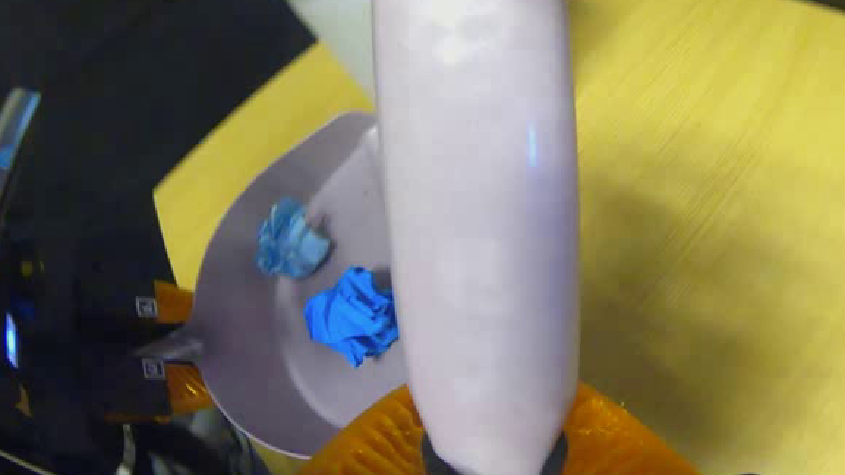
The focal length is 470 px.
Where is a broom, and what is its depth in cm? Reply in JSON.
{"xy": [479, 194], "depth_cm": 8.9}
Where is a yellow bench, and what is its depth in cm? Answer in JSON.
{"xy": [831, 238], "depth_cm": 27.5}
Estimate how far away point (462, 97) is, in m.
0.087
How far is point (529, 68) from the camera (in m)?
0.088
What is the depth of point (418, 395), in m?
0.104
